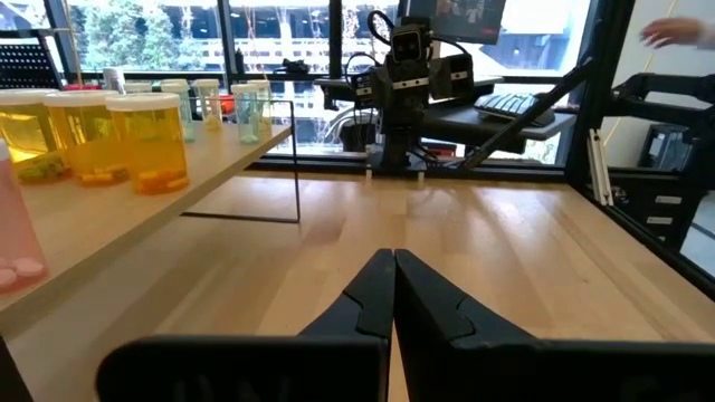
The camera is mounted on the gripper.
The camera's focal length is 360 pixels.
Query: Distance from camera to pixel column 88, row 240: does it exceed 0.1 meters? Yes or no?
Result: Yes
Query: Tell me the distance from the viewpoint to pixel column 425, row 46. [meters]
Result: Pixel column 425, row 46 sits about 0.565 meters away.
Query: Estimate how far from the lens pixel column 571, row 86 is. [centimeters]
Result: 66.5 centimeters.
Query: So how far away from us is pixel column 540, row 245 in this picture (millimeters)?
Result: 494 millimeters from the camera.
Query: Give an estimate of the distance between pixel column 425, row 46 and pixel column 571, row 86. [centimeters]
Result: About 30.8 centimeters, straight-line.
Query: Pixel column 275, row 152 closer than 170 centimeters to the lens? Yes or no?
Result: Yes
